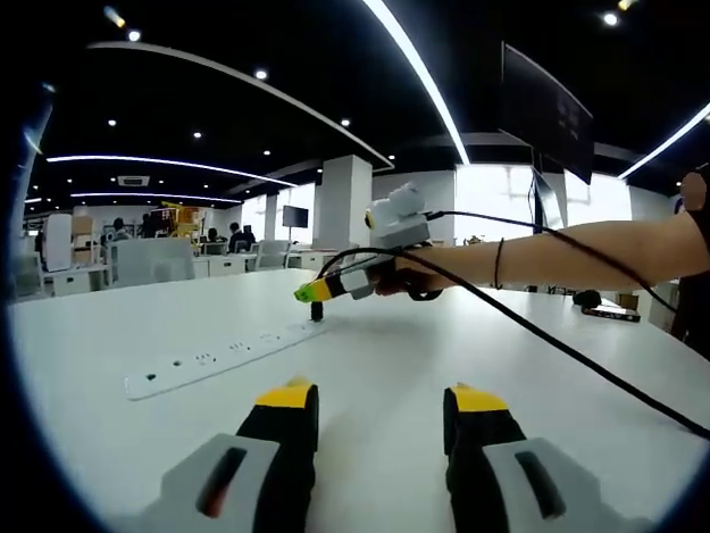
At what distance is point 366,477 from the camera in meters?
0.082

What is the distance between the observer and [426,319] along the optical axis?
1.116ft

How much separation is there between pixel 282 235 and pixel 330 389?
6078 millimetres

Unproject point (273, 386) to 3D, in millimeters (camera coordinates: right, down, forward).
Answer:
(-65, 92, 162)

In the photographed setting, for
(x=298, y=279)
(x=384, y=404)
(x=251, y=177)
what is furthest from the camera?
(x=251, y=177)

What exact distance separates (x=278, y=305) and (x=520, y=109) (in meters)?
0.830

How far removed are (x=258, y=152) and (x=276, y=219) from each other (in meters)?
1.968

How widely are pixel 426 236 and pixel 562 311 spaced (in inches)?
13.14

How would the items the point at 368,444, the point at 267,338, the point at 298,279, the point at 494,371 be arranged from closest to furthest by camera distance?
the point at 368,444 → the point at 494,371 → the point at 267,338 → the point at 298,279

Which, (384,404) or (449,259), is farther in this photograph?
(449,259)

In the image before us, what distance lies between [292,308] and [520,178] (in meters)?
4.690

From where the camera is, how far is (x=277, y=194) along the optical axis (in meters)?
5.821

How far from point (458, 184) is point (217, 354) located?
4.889 metres

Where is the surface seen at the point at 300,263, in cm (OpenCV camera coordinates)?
(-65.5, -4.2, 283.4)

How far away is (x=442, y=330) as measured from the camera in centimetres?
29.5

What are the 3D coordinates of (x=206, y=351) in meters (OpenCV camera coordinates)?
(-0.156, 0.086, 0.203)

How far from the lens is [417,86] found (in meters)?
2.320

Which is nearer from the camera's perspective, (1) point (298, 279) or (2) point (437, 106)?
(1) point (298, 279)

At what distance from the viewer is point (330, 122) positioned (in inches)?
117.67

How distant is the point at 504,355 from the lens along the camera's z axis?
0.202m

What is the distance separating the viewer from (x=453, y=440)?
3.09 inches

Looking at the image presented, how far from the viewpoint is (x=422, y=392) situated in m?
0.158

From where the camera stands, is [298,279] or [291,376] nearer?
[291,376]
